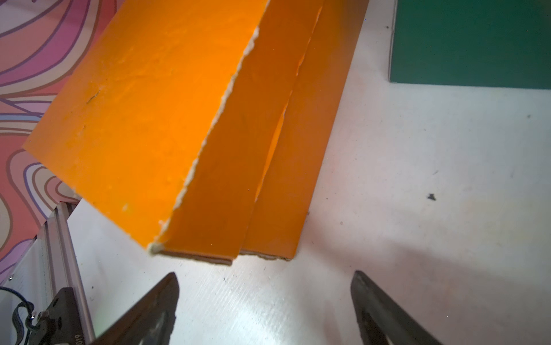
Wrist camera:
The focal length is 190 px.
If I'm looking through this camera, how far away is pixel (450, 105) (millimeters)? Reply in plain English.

The z-distance from the camera to pixel (450, 105) is 140 mm.

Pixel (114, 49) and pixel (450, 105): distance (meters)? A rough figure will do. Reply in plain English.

The actual distance between pixel (114, 49) and pixel (450, 105) is close to 0.26 m.

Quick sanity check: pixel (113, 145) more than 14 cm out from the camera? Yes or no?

no

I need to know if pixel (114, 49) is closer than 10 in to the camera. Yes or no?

yes

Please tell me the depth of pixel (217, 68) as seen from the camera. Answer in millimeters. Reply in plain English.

The distance from the camera to pixel (217, 68) is 77 mm.

